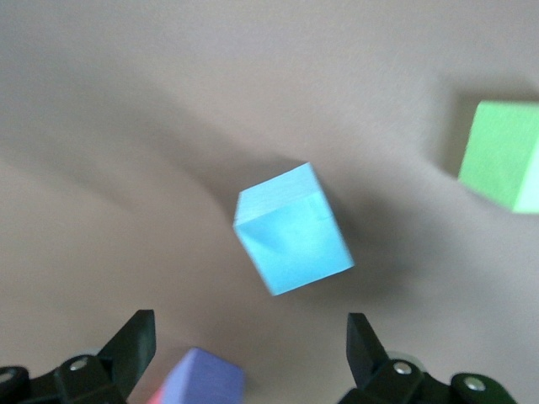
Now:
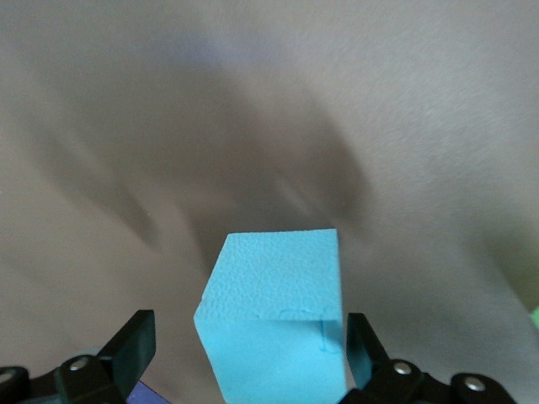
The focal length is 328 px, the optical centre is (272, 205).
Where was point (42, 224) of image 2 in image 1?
[110, 232]
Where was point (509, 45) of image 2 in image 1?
[356, 21]
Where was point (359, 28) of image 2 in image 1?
[273, 37]
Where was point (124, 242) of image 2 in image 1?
[169, 226]
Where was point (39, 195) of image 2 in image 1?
[105, 210]
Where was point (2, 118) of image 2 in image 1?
[76, 161]
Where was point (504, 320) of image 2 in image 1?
[440, 193]
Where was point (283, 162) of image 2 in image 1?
[257, 129]
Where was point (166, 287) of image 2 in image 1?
[206, 253]
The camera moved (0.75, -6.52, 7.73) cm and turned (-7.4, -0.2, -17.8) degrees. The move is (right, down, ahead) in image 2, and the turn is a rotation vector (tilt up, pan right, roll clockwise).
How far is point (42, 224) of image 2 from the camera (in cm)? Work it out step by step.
Match in image 1: (110, 232)
Lens distortion: small
Corrected for the turn = (110, 232) rotated by (7.4, 0.2, 17.8) degrees = (116, 139)
Shift in y = 139 - 224 = -85 px
Pixels from centre = 139 - 205 = -66 px
Depth = (focal length * move down - pixels from centre * move ahead) / shift = (328 * (-6.52) - (-66) * 7.73) / (-85) = (-2138.56 - (-510.18)) / (-85) = -1628.38 / (-85) = 19.2 cm
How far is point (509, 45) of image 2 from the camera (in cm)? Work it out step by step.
Match in image 1: (356, 21)
Lens distortion: small
Corrected for the turn = (356, 21) rotated by (7.4, 0.2, 17.8) degrees = (427, 0)
Shift in x = 427 - 509 = -82 px
Pixels from centre = 427 - 272 = 155 px
Depth = (focal length * move right - pixels from centre * move ahead) / shift = (328 * 0.75 - 155 * 7.73) / (-82) = (246 - 1198.15) / (-82) = -952.15 / (-82) = 11.6 cm
